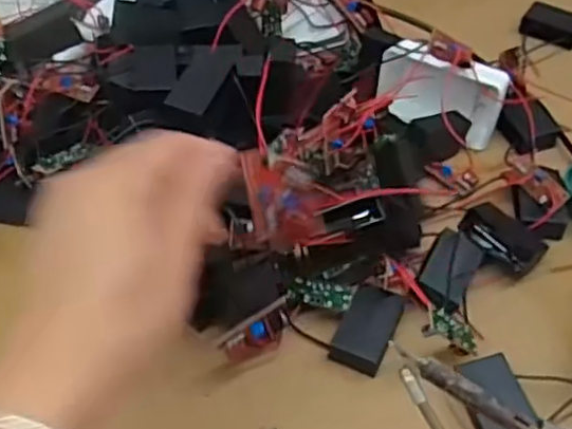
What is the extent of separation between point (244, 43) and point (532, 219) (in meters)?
0.24

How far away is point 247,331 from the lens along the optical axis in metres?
0.37

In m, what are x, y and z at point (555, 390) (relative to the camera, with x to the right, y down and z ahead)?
(0.143, 0.093, 0.371)

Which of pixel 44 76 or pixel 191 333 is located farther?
pixel 44 76

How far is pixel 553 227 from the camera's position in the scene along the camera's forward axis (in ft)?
1.46

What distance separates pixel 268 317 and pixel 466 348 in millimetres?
110

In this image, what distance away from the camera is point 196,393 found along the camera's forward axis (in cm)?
38.3

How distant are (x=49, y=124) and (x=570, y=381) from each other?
0.38 meters

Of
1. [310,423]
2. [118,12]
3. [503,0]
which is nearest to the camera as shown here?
[310,423]

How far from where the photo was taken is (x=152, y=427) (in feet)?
1.21

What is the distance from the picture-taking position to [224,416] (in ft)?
1.23

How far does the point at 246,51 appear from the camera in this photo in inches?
20.00

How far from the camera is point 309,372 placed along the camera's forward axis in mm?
389

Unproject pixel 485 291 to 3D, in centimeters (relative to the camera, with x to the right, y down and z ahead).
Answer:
(12.2, 4.7, 42.5)

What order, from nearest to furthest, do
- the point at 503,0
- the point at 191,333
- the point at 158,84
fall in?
the point at 191,333 < the point at 158,84 < the point at 503,0

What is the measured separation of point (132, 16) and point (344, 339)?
28.6 cm

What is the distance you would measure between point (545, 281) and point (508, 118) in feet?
0.46

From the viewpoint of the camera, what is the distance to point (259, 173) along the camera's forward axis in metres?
0.35

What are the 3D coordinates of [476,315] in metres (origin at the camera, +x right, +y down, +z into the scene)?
(0.113, 0.060, 0.413)

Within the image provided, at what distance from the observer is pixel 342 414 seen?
372 millimetres

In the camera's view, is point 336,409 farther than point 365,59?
No

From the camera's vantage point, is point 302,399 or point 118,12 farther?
point 118,12

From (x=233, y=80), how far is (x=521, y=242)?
0.695 feet
